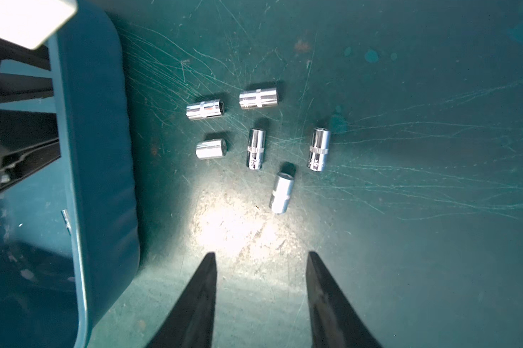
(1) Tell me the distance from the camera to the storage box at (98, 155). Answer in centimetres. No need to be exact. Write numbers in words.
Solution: fifteen centimetres
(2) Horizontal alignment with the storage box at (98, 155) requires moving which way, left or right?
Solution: left
